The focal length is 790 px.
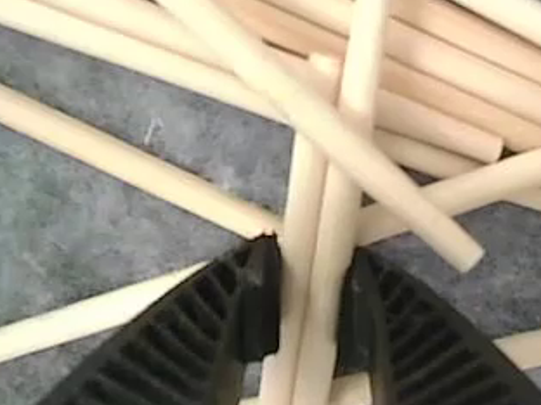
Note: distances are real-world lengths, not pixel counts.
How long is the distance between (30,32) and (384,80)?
0.184 ft

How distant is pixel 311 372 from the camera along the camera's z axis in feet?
0.43

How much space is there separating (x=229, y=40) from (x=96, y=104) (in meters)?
0.03

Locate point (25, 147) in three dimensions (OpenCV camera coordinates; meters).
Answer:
(-0.040, -0.009, 0.132)

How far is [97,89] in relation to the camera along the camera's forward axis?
0.422 ft

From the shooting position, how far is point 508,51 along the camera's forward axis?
0.12 m

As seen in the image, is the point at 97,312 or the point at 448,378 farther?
the point at 97,312

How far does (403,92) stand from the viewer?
121mm

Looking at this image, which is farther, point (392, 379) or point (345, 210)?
point (345, 210)

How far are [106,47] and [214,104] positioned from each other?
0.062 ft

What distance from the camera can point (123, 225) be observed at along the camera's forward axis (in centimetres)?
13.4

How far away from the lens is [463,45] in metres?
0.12

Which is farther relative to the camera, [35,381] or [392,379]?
[35,381]

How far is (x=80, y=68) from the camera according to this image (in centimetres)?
12.8

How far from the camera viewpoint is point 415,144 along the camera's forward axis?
0.405ft

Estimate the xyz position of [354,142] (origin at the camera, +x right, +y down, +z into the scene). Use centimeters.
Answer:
(1.2, -0.9, 11.6)

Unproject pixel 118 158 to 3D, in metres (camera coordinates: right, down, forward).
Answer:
(-0.024, -0.007, 0.130)

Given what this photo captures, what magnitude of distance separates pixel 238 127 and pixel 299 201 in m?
0.02

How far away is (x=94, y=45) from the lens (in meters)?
0.12

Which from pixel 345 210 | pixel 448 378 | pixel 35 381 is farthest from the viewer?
pixel 35 381

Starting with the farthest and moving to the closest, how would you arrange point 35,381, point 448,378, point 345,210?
1. point 35,381
2. point 345,210
3. point 448,378

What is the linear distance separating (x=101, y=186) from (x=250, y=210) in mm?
25

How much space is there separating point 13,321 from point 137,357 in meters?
0.05
